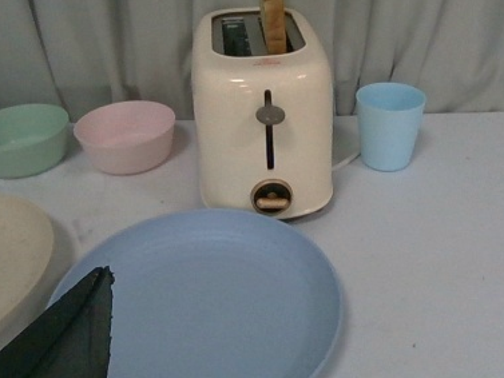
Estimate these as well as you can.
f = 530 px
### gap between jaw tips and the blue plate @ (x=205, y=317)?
Around 34.8 cm.

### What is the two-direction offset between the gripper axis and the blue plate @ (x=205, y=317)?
Left by 5.7 cm, then down by 25.8 cm.

